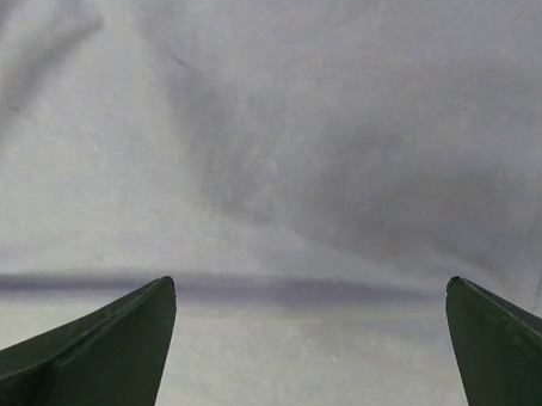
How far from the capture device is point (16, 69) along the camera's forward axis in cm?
19.1

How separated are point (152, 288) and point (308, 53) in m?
0.09

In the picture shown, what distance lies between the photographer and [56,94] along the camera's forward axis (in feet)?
0.62

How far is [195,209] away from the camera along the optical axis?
190mm

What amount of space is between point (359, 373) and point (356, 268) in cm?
5.4

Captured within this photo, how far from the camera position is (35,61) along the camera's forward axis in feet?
0.61

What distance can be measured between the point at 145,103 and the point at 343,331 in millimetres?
118

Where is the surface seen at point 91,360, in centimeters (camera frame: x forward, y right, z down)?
(9.4, -3.5, 3.1)

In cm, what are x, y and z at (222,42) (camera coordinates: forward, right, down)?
(15.8, -1.5, -5.2)

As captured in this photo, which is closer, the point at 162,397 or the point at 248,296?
the point at 248,296

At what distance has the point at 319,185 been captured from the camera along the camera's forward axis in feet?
0.55

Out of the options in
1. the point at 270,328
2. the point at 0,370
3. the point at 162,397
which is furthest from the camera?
the point at 162,397

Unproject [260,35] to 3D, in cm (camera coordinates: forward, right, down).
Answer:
(15.3, -0.3, -5.3)

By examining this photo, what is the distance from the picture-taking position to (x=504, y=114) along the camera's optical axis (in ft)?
0.45

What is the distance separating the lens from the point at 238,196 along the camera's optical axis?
0.18 metres

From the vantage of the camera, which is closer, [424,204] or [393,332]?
[424,204]

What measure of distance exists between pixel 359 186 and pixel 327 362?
0.09 meters

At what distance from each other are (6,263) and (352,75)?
197 mm

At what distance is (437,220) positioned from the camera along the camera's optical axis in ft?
0.52

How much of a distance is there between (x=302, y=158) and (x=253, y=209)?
30 millimetres

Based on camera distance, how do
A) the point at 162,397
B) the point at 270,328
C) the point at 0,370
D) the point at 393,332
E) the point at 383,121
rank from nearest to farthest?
1. the point at 0,370
2. the point at 383,121
3. the point at 393,332
4. the point at 270,328
5. the point at 162,397

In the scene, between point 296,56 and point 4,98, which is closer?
point 296,56

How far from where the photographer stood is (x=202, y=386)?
0.772ft
